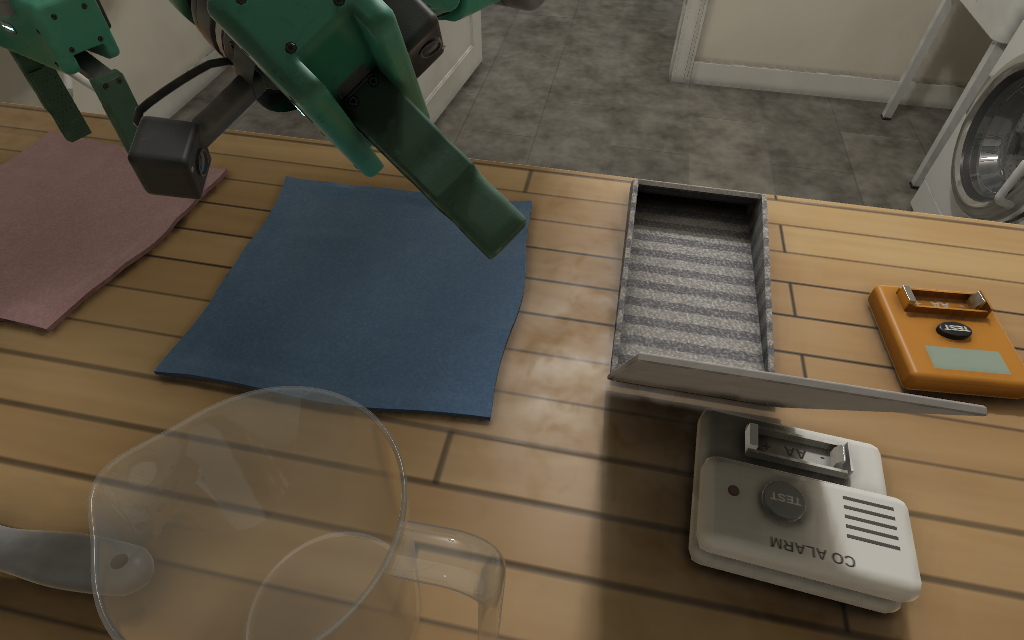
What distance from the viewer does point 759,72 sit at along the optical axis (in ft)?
8.55

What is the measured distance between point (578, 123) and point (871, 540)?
232.5cm

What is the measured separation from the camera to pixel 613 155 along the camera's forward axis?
230.3 centimetres

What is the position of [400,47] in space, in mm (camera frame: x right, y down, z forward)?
(-43, -106, 230)

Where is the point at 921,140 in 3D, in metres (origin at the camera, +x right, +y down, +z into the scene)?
(1.657, -0.726, 2.397)

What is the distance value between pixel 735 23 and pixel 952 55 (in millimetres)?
880

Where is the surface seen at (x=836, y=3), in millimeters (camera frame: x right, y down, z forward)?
(1298, -1266, 2369)

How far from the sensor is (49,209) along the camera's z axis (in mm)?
589

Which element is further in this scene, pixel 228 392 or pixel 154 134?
pixel 228 392

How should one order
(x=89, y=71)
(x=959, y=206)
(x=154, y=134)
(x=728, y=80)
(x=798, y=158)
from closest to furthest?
(x=154, y=134) → (x=89, y=71) → (x=959, y=206) → (x=798, y=158) → (x=728, y=80)

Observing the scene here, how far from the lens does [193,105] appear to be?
2.53m

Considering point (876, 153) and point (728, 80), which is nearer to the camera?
point (876, 153)

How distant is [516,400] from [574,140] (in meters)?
2.09

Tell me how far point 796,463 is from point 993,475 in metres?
0.15

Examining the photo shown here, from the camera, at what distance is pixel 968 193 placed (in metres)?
1.70

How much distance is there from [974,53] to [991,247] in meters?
2.53

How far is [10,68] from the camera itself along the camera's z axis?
5.912 ft

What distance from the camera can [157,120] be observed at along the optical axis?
0.775 ft

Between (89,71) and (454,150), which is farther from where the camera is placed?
(89,71)

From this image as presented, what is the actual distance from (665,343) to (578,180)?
236 millimetres

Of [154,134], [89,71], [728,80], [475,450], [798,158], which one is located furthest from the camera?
[728,80]

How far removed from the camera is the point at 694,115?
251.2 cm

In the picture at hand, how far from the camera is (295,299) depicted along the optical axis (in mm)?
510
